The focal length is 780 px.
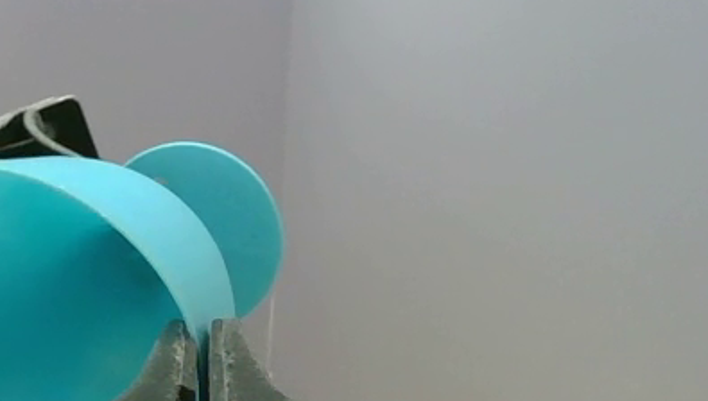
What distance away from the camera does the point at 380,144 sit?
0.864m

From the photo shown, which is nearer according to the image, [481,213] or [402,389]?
[481,213]

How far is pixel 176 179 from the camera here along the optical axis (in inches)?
11.34

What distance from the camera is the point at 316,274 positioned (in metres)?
0.962

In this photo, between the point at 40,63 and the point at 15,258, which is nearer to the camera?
the point at 15,258

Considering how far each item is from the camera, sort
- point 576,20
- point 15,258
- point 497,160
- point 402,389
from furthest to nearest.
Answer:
point 402,389 → point 497,160 → point 576,20 → point 15,258

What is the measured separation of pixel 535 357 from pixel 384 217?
222mm

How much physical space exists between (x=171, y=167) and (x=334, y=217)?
2.115 ft

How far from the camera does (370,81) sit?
86.9 centimetres

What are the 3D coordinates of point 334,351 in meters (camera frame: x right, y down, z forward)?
(-0.026, 0.185, 0.951)

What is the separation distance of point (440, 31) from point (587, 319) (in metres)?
0.305

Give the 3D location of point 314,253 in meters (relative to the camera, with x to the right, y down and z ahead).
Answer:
(-0.051, 0.066, 0.962)

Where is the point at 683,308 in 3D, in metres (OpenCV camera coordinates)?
(0.247, 0.085, 0.641)

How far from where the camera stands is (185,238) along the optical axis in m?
0.150

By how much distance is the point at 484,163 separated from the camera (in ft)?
2.522

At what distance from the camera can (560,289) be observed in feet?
2.361

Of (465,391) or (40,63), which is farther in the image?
(465,391)

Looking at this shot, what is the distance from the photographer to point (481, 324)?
0.784 m

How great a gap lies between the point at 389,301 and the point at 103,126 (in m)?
0.365

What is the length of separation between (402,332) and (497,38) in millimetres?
319

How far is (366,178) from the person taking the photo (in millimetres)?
884

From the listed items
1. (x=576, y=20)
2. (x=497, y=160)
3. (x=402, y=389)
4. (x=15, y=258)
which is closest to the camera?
(x=15, y=258)

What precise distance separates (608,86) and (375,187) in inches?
10.95
